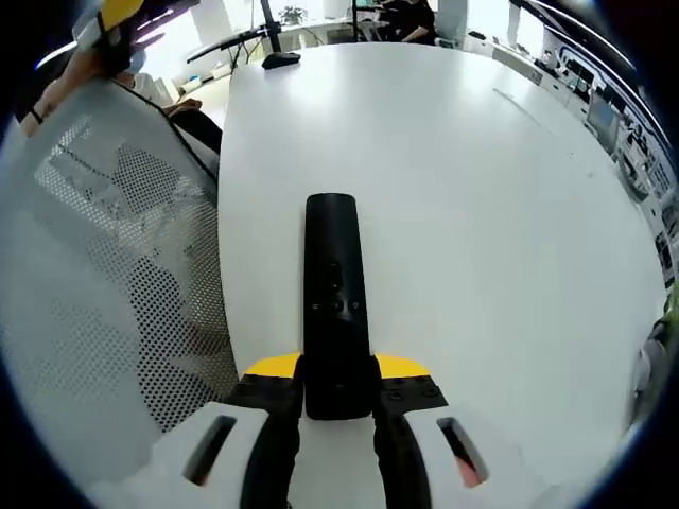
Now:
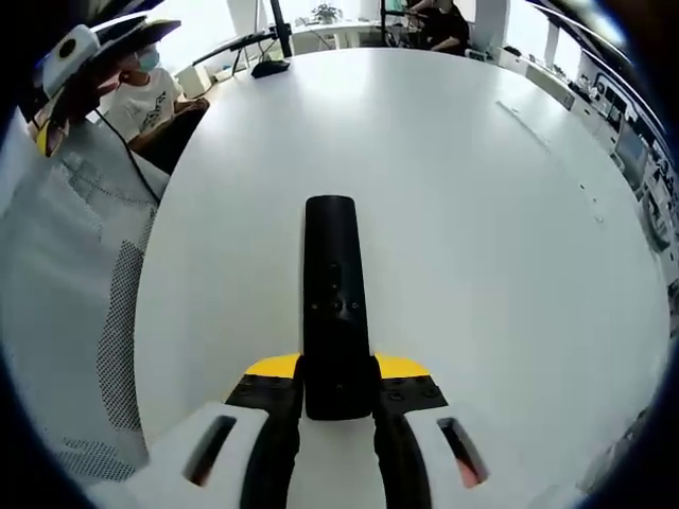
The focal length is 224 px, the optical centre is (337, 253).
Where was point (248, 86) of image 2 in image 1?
[260, 78]
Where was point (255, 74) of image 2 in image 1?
[265, 66]
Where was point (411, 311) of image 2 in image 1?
[512, 232]
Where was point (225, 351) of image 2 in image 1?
[388, 298]
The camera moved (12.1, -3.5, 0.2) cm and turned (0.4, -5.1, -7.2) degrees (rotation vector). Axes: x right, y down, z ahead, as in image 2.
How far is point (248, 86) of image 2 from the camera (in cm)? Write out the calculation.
Match in image 1: (260, 78)
Lens distortion: too large to triangulate
Estimated depth ≈ 38.1 cm
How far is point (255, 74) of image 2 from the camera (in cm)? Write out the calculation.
Match in image 1: (265, 66)
Lens distortion: too large to triangulate
Estimated depth ≈ 39.4 cm
